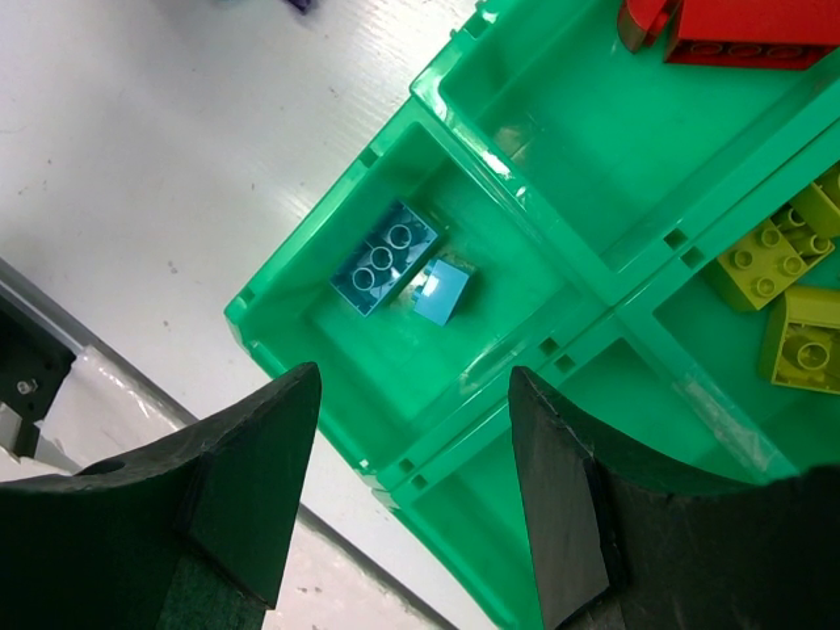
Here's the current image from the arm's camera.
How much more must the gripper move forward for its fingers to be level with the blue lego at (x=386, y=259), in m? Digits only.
0.128
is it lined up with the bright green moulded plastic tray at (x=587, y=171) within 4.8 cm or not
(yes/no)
no
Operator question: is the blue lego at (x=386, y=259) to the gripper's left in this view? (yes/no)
yes
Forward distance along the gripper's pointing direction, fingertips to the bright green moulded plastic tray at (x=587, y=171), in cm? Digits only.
14.8
